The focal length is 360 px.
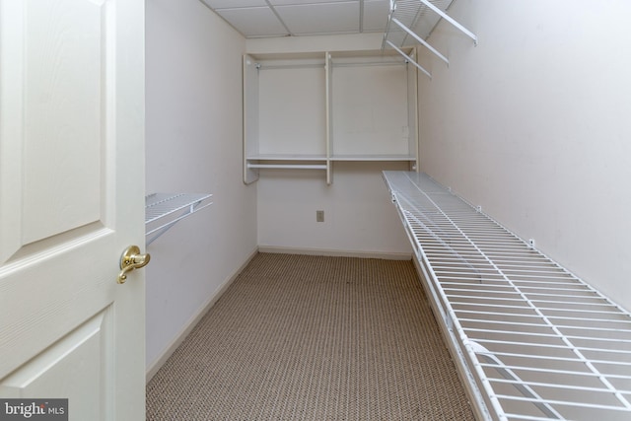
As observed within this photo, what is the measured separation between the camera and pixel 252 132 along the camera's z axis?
3.52 metres

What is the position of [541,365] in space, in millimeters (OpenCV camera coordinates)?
(684, 468, 1093)

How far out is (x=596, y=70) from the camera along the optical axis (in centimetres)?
85

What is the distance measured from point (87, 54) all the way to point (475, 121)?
157cm

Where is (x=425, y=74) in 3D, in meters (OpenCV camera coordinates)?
(0.86, -1.06, 2.81)

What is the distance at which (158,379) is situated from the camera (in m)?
1.81

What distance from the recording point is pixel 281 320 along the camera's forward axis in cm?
241

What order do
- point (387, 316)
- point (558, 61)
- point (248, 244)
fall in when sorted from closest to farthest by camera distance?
1. point (558, 61)
2. point (387, 316)
3. point (248, 244)

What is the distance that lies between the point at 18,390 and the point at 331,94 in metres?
3.37

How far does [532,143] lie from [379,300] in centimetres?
180

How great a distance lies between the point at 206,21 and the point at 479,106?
6.22 ft

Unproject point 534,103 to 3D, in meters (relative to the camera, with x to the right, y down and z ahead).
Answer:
(0.70, -0.35, 1.16)

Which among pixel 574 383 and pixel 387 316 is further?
pixel 387 316

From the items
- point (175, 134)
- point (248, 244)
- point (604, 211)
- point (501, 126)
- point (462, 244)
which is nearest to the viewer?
point (604, 211)

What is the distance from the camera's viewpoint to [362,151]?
3643 millimetres

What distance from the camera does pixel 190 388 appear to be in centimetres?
174

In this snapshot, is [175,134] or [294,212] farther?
[294,212]

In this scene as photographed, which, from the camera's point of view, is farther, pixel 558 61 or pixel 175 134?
pixel 175 134

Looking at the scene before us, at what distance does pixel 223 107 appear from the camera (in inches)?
111

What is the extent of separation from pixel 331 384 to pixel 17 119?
164 centimetres

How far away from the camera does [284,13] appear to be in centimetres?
270

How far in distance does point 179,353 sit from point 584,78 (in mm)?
2156

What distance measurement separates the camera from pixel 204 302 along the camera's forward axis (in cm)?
251
